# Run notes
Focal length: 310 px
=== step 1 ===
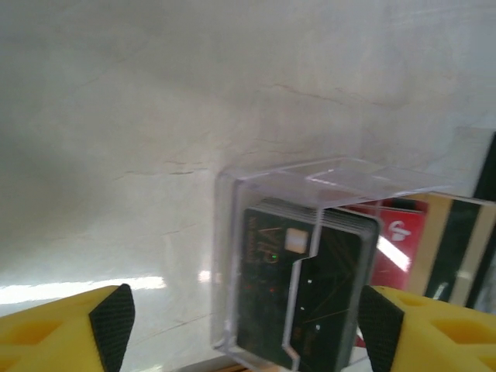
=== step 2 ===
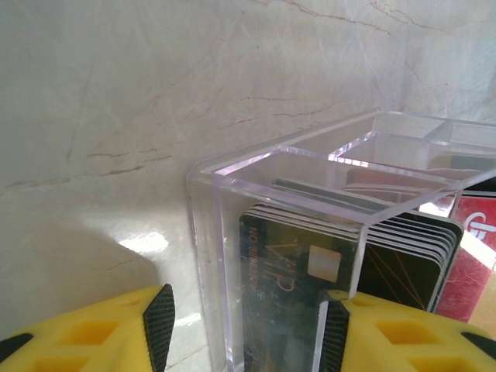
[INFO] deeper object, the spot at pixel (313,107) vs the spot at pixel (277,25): the spot at pixel (313,107)
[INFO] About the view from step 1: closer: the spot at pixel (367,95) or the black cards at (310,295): the black cards at (310,295)
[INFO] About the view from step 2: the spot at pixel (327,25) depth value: 3.9 in
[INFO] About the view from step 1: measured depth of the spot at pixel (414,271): 6.5 in
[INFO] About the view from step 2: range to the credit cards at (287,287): 3.6 in
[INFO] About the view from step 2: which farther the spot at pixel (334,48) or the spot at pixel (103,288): the spot at pixel (334,48)
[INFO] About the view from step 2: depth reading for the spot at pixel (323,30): 3.9 in
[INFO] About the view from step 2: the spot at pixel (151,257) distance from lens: 3.5 in
